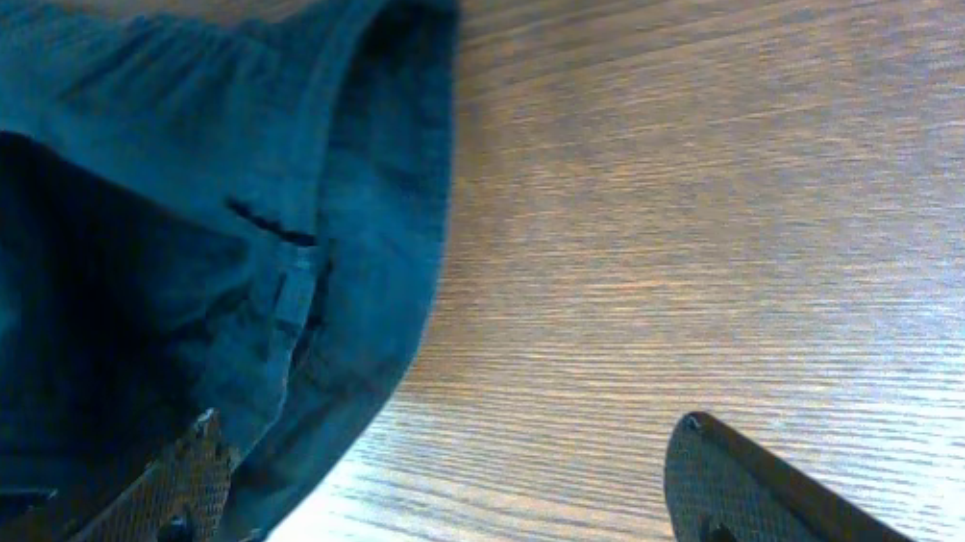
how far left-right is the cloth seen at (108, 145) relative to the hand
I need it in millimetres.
Left: 119 mm
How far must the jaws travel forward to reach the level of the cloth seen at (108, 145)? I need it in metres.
Approximately 0.135 m
